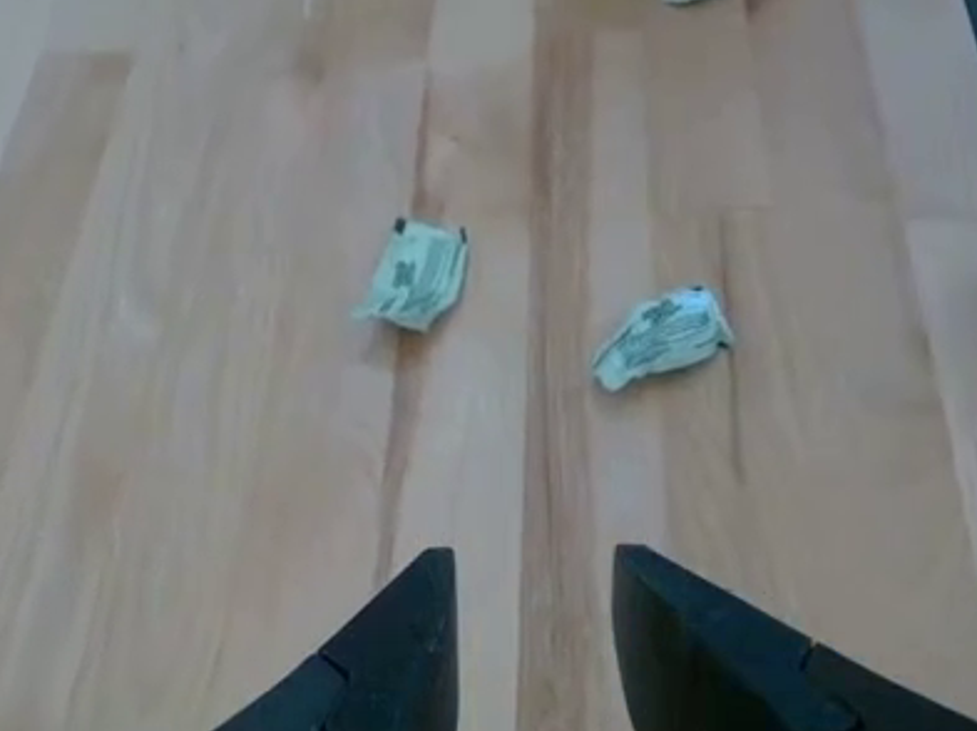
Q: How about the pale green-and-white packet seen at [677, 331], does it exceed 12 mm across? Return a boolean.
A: True
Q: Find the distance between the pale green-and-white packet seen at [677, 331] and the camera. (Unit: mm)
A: 280
